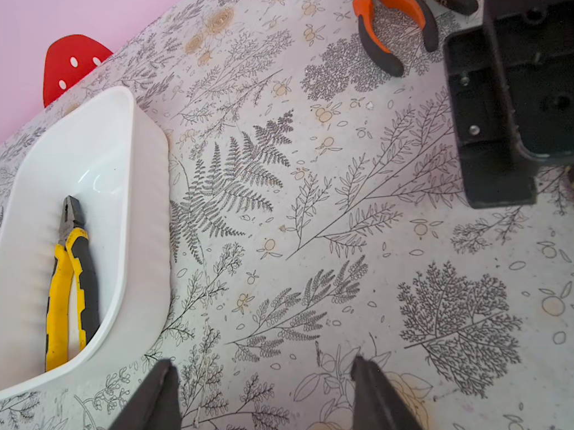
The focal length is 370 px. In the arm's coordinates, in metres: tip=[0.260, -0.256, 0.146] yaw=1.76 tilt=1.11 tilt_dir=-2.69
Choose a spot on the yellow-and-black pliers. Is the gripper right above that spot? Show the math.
Yellow-and-black pliers: at (74, 267)
Going straight down, the gripper lands at: (393, 395)
Error right in the image ≈ -0.263 m
Error up in the image ≈ 0.099 m
Image right, in the arm's axes = (cos(yaw), sin(yaw)) = (cos(1.76), sin(1.76)) = (-0.188, 0.982)
Image up, in the arm's axes = (-sin(yaw), cos(yaw)) = (-0.982, -0.188)
Move = error right * image right + error up * image up = -0.263 * (-0.188, 0.982) + 0.099 * (-0.982, -0.188) = (-0.048, -0.277) m
Target = tip + move = (0.260, -0.256) + (-0.048, -0.277) = (0.212, -0.533) m
Length of the move = sqrt((-0.048)^2 + (-0.277)^2) = 0.281 m
Lined up (within 0.02 m)? 0.281 >= 0.02, so no
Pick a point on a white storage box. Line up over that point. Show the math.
White storage box: at (100, 156)
Going straight down, the gripper lands at: (393, 395)
Error right in the image ≈ -0.280 m
Error up in the image ≈ 0.221 m
Image right, in the arm's axes = (cos(yaw), sin(yaw)) = (cos(1.76), sin(1.76)) = (-0.188, 0.982)
Image up, in the arm's axes = (-sin(yaw), cos(yaw)) = (-0.982, -0.188)
Move = error right * image right + error up * image up = -0.280 * (-0.188, 0.982) + 0.221 * (-0.982, -0.188) = (-0.164, -0.317) m
Target = tip + move = (0.260, -0.256) + (-0.164, -0.317) = (0.096, -0.573) m
Length of the move = sqrt((-0.164)^2 + (-0.317)^2) = 0.357 m
Already lined up (within 0.02 m)? 0.357 >= 0.02, so no
